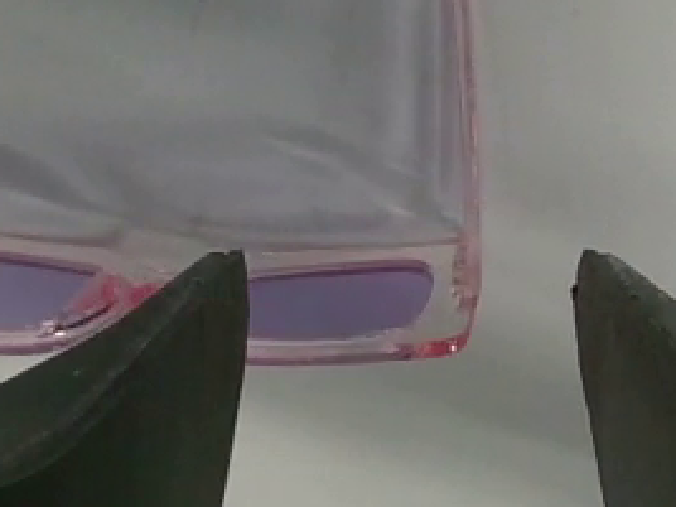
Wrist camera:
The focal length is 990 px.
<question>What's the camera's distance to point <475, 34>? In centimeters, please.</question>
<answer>approximately 20.0 cm</answer>
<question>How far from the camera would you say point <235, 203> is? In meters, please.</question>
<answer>approximately 0.237 m</answer>
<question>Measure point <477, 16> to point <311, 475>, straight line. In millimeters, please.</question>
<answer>approximately 153 mm</answer>
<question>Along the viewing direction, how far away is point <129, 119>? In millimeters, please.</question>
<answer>approximately 227 mm</answer>
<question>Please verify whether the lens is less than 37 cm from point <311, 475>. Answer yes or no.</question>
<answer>yes</answer>
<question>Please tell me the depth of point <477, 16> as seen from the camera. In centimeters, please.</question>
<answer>approximately 19.8 cm</answer>
